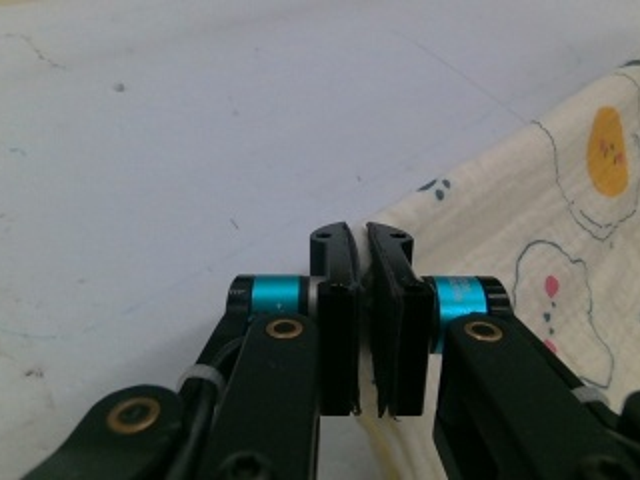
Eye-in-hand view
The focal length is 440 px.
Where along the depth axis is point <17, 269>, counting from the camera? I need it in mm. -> 149 mm
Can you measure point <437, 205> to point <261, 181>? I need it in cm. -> 8 cm
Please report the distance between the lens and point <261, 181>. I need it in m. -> 0.20 m
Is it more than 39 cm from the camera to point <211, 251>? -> nope
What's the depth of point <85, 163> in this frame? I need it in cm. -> 18 cm
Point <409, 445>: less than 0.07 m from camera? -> nope
